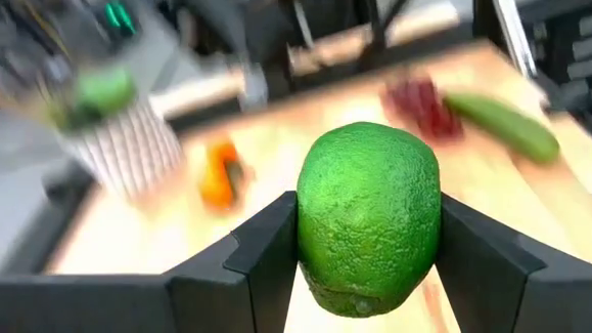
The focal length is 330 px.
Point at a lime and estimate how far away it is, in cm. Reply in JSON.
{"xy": [369, 215], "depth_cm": 8.2}
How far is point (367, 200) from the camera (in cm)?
8.3
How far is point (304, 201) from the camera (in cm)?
9.2
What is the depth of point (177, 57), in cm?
341.1
